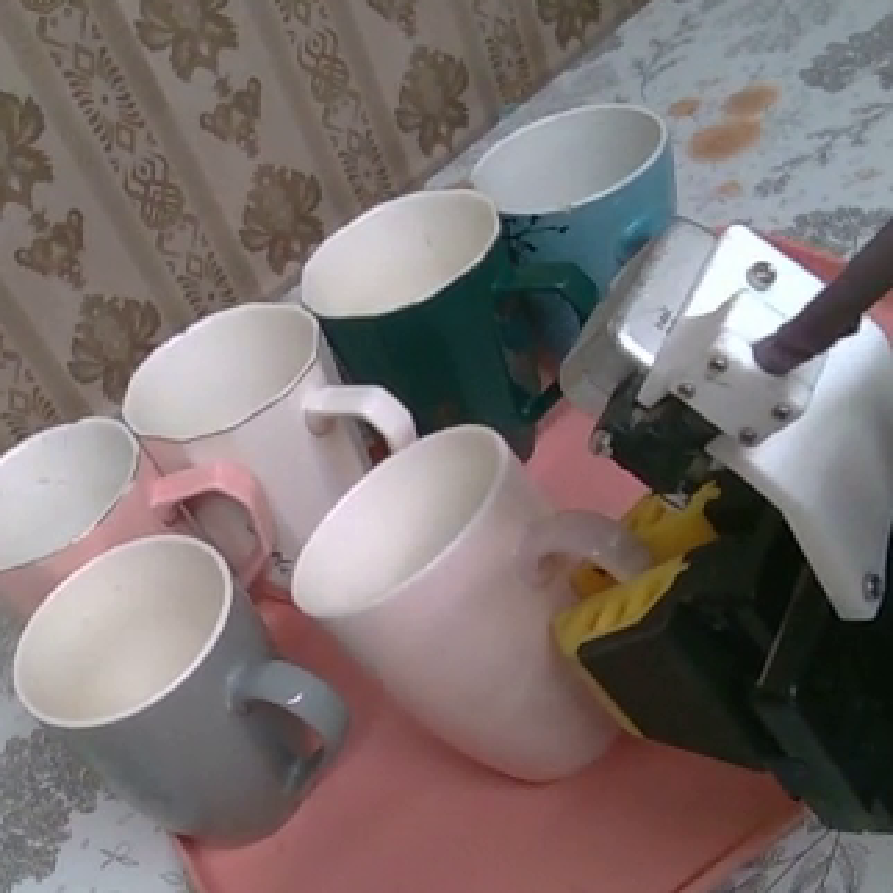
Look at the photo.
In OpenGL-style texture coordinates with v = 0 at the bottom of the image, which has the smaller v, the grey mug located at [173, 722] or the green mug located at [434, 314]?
The grey mug.
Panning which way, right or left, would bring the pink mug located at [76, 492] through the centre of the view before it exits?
Left.
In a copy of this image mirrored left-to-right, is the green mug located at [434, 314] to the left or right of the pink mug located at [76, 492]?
Left.
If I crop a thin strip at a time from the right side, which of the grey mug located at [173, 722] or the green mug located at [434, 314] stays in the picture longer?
The grey mug.
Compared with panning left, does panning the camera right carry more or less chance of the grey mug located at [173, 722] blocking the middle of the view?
Less.
